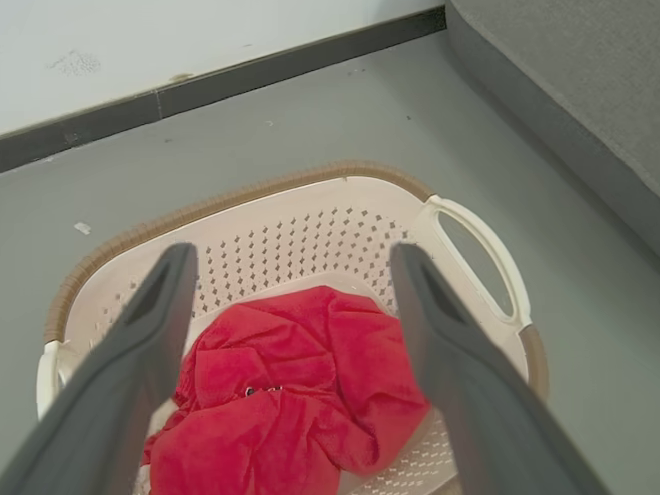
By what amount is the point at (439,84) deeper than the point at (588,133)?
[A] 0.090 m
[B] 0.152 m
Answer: B
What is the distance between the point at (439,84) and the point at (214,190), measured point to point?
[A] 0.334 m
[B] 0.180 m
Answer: A
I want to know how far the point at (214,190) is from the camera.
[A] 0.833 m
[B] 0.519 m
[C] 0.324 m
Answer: B
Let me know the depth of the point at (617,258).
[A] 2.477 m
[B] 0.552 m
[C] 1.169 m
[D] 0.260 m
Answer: B
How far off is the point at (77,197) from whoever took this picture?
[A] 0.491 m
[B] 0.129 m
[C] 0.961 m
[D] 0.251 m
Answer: A
